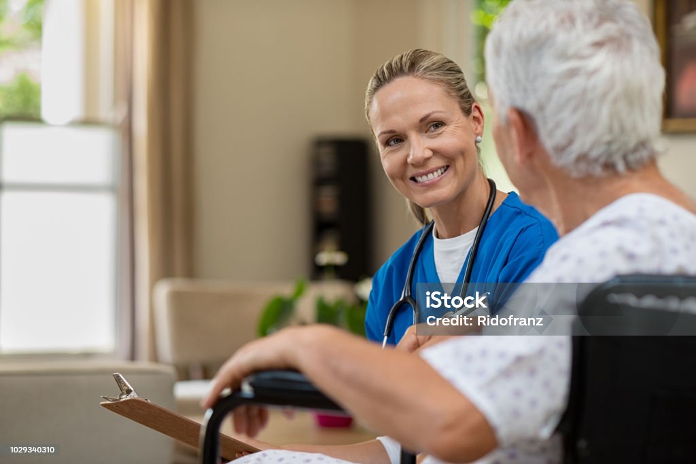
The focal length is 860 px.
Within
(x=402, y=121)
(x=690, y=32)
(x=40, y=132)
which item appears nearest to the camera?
(x=402, y=121)

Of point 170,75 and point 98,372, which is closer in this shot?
point 98,372

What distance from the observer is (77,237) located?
552cm

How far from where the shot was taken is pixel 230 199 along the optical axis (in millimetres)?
6004

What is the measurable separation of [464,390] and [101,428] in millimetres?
1447

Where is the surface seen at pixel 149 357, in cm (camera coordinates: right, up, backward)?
(-123, -78, -535)

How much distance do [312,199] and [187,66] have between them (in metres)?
1.24

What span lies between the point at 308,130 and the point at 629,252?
548 cm

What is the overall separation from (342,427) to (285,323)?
0.65 metres

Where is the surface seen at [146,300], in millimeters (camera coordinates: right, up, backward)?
(-1256, -428, -5379)

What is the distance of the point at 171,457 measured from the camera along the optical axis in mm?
2125

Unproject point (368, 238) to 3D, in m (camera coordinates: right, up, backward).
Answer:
(0.15, -0.05, -6.04)

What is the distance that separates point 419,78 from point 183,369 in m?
3.80

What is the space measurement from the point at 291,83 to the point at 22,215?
2051mm

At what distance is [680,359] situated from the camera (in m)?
0.82

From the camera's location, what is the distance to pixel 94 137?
5594 millimetres

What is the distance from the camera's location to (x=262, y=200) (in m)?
6.09

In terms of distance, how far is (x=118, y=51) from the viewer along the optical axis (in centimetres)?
555

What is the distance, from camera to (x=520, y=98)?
0.94 meters

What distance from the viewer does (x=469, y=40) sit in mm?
5609

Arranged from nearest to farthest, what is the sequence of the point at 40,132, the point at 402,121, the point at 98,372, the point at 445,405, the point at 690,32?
the point at 445,405
the point at 402,121
the point at 98,372
the point at 690,32
the point at 40,132

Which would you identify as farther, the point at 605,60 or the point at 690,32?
the point at 690,32
